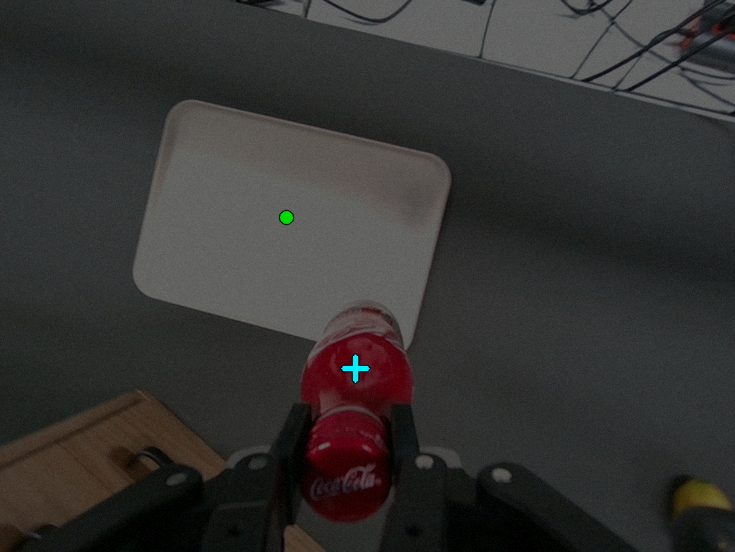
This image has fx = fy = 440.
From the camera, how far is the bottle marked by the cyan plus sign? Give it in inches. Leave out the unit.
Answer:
6.3
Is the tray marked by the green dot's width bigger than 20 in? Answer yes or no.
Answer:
no
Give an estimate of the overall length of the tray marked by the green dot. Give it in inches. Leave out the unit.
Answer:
15.2
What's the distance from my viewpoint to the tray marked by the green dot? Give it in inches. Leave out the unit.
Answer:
22.8
